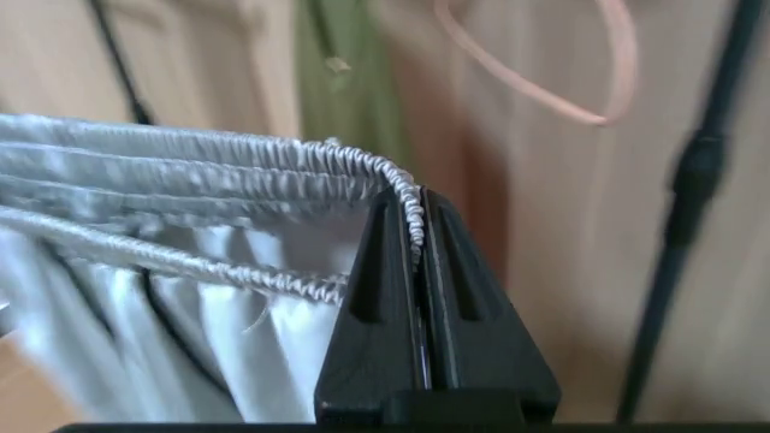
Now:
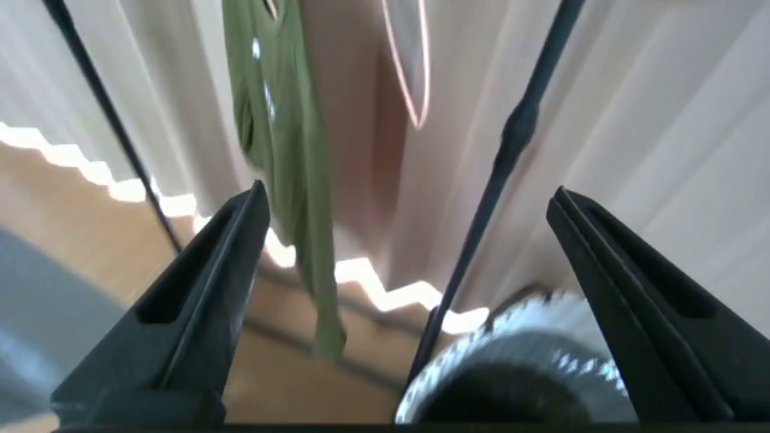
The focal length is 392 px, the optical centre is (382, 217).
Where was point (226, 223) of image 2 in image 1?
on the gripper
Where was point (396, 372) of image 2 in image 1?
out of view
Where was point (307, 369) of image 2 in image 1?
out of view
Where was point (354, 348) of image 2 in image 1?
out of view
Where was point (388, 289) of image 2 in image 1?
out of view
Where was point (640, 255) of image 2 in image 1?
on the gripper
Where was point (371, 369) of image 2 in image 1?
out of view
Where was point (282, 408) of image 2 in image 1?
out of view
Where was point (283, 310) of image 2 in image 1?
out of view
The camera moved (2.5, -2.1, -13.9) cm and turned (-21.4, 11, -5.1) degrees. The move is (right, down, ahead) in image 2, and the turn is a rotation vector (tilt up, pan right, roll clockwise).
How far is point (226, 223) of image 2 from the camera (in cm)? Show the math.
Match in image 1: it moves with the camera, so can't triangulate
Depth by eye ~ 9.6 cm
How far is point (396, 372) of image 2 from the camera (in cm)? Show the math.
Match in image 1: out of view, so can't triangulate
Depth by eye ~ 100.5 cm
